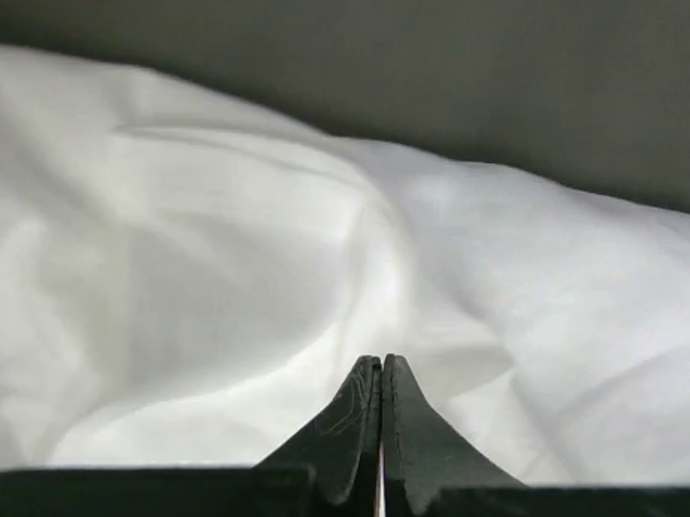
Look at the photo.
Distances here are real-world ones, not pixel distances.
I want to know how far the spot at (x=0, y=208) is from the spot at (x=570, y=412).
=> about 7.7 inches
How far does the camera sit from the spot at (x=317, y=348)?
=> about 7.8 inches
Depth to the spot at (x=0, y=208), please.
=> about 6.4 inches
